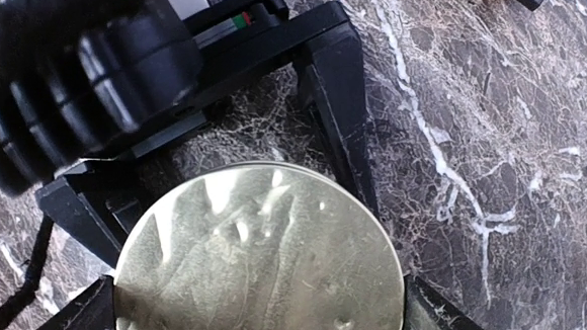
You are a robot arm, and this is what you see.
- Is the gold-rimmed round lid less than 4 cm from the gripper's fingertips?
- yes
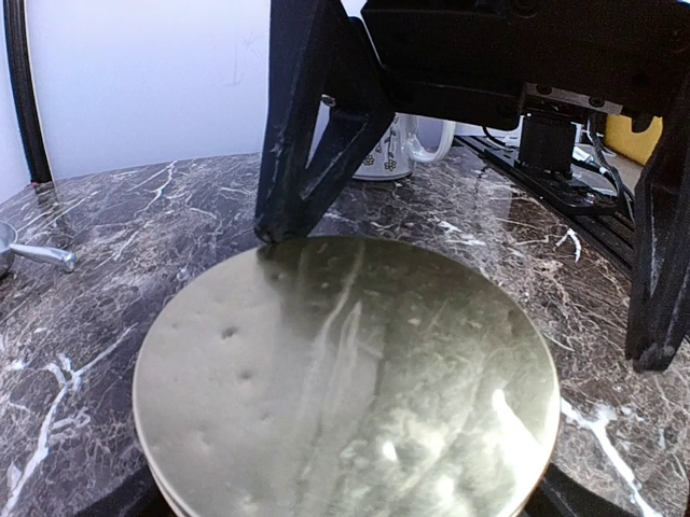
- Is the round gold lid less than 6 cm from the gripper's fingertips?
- yes
